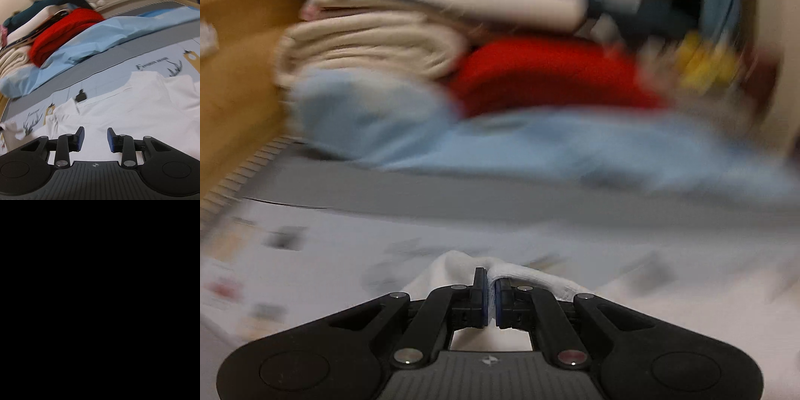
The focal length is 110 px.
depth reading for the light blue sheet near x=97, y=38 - 54.7 centimeters
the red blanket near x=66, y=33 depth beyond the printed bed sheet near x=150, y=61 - 20.0 centimeters
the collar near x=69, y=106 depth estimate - 42.2 centimeters
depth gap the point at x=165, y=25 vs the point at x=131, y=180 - 38.8 centimeters
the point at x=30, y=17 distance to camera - 58.0 centimeters
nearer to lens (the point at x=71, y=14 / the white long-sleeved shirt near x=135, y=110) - The white long-sleeved shirt near x=135, y=110
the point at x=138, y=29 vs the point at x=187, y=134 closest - The point at x=187, y=134
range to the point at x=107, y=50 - 53.9 centimeters
